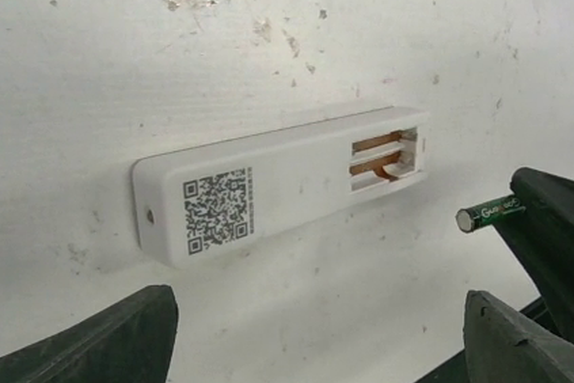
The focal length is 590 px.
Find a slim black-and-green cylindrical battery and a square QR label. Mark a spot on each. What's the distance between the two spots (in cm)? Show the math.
Slim black-and-green cylindrical battery: pixel (479, 216), depth: about 23.7 cm
Square QR label: pixel (220, 193), depth: about 19.8 cm
Gap across the image: about 9.7 cm
Depth gap = 23.7 - 19.8 = 3.9 cm
Straight-line distance = sqrt(gap across the image^2 + depth gap^2) = sqrt(9.7^2 + 3.9^2) = 10.5 cm
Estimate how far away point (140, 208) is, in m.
0.193
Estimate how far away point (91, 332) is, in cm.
10.8
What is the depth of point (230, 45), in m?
0.211
